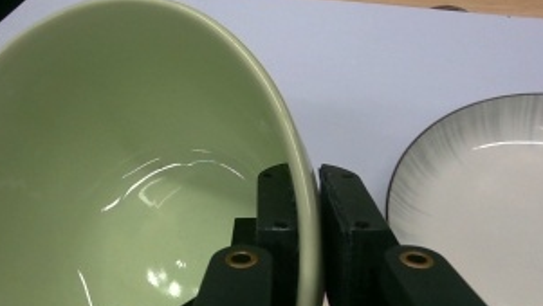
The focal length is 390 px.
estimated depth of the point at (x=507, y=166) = 24.5 cm
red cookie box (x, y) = can't see any red cookie box
